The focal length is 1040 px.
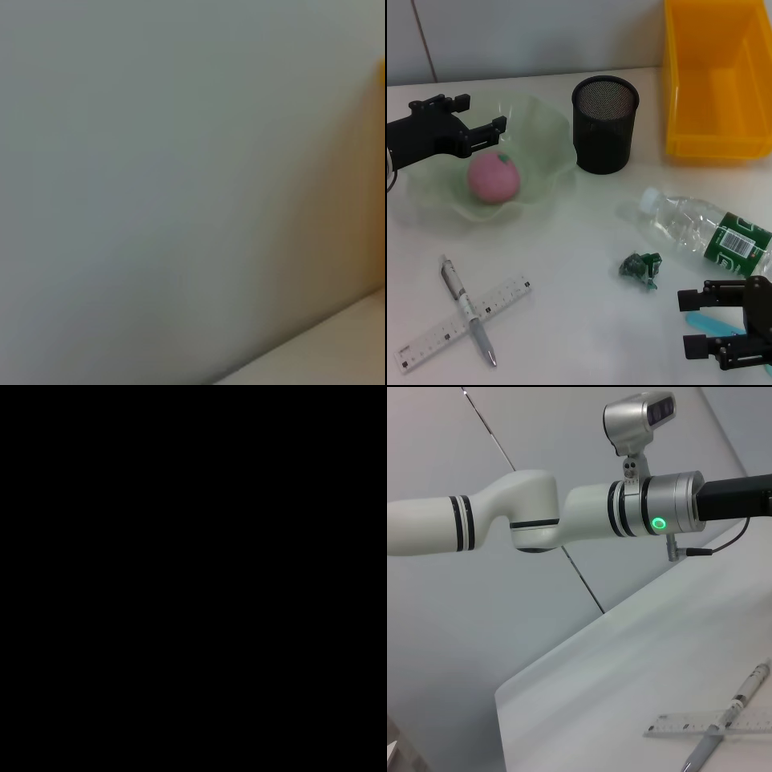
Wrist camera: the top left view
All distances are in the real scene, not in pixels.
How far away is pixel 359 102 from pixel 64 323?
175mm

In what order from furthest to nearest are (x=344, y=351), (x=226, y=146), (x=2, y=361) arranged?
(x=344, y=351) > (x=226, y=146) > (x=2, y=361)

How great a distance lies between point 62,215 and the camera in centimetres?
36.5

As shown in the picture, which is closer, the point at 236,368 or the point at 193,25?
the point at 193,25

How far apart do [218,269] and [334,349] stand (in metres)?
0.074

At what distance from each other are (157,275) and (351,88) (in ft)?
0.417

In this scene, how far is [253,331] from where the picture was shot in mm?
468

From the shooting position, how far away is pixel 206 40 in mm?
388

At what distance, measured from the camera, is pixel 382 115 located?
48.7 cm

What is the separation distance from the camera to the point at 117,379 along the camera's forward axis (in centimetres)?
41.3

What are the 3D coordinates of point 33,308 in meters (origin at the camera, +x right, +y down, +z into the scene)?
(-0.056, 0.040, 0.369)

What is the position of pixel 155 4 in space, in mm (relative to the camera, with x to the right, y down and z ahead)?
(-13, -66, 364)

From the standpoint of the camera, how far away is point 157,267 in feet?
1.341

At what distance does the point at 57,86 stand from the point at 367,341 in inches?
8.28

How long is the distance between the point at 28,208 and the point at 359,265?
0.695ft

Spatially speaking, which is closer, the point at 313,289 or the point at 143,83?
the point at 143,83

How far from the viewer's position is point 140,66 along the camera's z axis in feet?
1.207

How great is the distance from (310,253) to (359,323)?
1.75 inches

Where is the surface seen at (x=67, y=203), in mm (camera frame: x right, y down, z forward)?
(-43, 4, 365)

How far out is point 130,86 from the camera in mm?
368

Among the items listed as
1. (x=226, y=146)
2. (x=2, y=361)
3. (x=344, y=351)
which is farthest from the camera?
(x=344, y=351)

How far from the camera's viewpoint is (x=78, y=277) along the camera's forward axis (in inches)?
14.95
